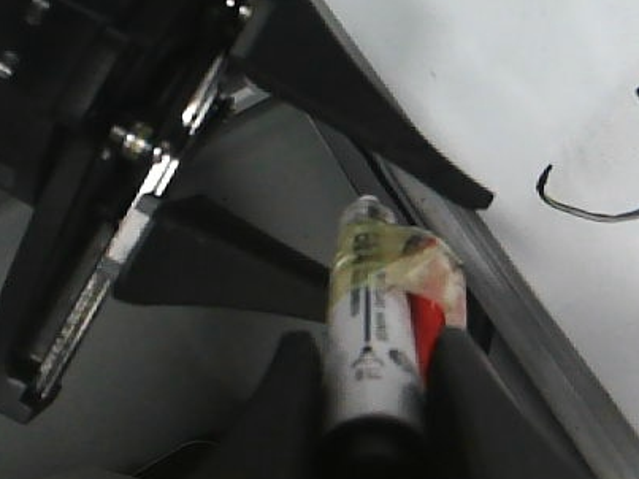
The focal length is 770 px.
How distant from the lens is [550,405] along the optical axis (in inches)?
10.54

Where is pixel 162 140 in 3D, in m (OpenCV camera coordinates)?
(-0.036, -0.023, 0.179)

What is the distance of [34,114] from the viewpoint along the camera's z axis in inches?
6.72

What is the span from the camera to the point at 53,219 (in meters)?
0.178

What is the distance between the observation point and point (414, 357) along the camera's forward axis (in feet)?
0.375

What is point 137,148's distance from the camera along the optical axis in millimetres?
179

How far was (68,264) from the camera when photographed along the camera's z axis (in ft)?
0.621

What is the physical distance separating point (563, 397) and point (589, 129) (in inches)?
3.60

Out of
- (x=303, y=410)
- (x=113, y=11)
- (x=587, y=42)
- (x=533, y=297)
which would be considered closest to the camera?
(x=303, y=410)

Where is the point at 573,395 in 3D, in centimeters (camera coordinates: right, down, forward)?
(8.6, 5.3, 26.3)

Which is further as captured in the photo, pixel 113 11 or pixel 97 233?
pixel 97 233

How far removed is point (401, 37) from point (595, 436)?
0.545 ft

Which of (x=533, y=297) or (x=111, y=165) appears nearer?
(x=111, y=165)

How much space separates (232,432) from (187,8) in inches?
4.65

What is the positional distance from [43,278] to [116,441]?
113.2cm

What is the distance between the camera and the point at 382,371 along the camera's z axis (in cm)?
10.7

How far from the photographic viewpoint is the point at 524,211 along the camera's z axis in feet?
0.900

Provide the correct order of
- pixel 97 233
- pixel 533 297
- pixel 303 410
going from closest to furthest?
pixel 303 410 → pixel 97 233 → pixel 533 297

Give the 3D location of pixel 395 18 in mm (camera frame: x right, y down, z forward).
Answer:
(31, -90, 310)

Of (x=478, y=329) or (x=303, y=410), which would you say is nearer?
(x=303, y=410)

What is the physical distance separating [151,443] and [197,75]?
113.7 centimetres

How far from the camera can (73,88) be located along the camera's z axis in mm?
165

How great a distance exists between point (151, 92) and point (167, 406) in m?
1.139
